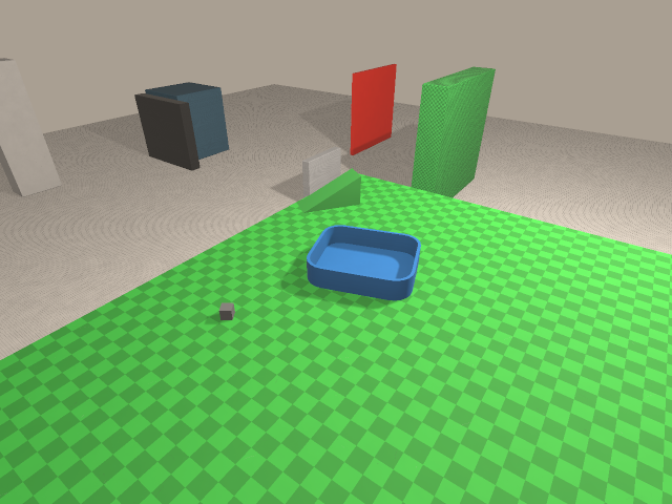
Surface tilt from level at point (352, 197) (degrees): 90°
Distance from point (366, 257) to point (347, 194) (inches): 11 in
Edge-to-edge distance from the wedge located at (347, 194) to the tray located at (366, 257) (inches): 7 in
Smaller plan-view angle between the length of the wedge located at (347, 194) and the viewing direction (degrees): 70°
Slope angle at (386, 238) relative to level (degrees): 89°
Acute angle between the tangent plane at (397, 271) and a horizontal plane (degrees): 0°
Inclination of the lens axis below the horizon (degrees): 32°
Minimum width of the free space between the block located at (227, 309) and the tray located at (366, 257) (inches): 6 in
